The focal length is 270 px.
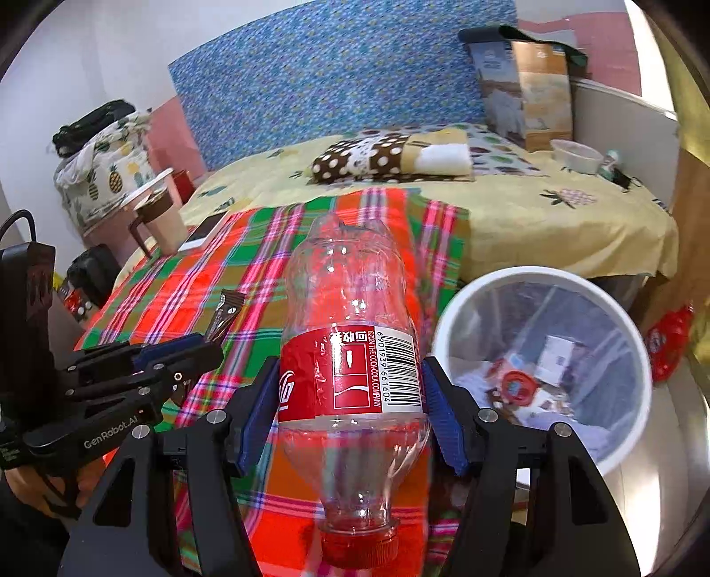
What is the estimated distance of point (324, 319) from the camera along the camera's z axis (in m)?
0.103

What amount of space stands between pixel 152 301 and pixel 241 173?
987mm

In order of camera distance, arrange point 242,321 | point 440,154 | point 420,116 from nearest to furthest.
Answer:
1. point 242,321
2. point 440,154
3. point 420,116

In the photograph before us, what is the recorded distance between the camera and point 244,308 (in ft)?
1.022

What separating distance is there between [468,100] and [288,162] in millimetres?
968

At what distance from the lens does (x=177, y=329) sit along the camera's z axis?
31.0 cm

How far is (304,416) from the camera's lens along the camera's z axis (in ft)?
0.283

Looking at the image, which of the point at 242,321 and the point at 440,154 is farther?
the point at 440,154

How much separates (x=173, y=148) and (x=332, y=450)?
1.851 meters

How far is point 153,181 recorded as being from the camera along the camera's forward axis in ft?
3.141

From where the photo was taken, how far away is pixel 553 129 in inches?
29.14

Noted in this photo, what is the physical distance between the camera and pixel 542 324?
28.4cm

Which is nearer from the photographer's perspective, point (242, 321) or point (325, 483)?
point (325, 483)

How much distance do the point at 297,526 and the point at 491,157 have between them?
106.5 centimetres

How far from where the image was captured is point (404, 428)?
0.283 ft

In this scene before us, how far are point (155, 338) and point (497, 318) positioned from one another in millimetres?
446

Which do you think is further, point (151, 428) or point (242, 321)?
point (242, 321)

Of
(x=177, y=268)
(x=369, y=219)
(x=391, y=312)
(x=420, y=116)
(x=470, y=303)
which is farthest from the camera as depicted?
(x=420, y=116)

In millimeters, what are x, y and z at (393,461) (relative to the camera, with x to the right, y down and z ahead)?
(16, 59, 83)

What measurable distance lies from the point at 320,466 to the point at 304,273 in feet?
0.267

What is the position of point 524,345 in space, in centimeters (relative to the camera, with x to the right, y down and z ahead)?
(24.1, 6.9, 31.2)

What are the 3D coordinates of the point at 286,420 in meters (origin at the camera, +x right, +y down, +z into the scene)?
(-0.022, 0.046, 0.090)

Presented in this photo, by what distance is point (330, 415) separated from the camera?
3.28 inches
